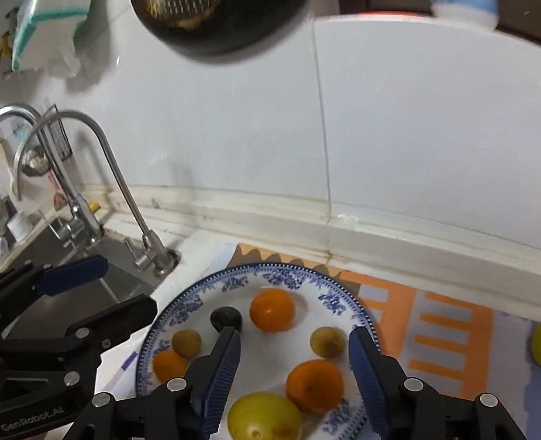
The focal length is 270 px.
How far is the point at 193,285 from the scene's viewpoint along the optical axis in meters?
0.280

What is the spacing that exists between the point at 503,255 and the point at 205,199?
37.2 centimetres

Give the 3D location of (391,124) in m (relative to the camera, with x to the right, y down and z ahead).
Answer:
(0.098, -0.083, 0.200)

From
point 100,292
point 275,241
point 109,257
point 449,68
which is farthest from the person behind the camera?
point 109,257

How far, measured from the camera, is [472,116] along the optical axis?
0.510ft

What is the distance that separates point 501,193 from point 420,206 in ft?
0.270

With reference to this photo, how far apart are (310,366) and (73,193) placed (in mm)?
542

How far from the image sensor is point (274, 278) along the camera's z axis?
0.273 m

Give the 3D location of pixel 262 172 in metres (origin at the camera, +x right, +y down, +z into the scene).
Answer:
(-0.010, -0.054, 0.304)

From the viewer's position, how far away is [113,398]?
2.37 inches

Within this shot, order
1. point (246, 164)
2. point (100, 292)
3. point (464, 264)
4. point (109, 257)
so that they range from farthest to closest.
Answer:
1. point (109, 257)
2. point (100, 292)
3. point (246, 164)
4. point (464, 264)

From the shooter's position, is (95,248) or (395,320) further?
(95,248)

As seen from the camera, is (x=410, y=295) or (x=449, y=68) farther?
(x=410, y=295)

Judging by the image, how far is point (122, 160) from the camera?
1.463ft

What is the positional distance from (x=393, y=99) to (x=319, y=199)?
13.3cm

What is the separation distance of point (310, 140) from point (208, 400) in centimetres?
23.3

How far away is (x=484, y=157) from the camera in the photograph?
0.166m

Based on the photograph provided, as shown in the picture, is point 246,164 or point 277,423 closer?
point 277,423

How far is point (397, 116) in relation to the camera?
19.3 cm

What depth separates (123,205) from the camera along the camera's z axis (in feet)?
1.693

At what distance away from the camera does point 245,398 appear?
14.4 cm

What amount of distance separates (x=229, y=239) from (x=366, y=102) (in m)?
0.243

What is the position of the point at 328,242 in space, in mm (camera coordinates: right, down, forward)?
(64, 25, 293)
